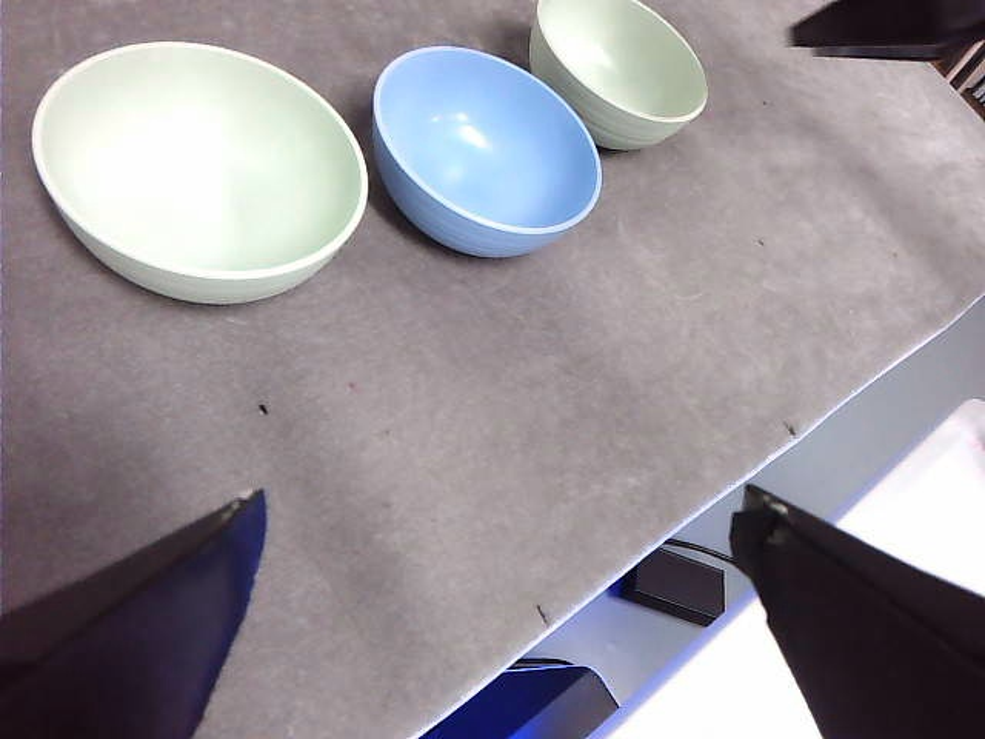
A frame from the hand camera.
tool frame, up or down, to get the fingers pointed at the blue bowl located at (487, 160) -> up
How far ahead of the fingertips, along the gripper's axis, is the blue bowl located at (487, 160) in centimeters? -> 35.1
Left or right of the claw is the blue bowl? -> left
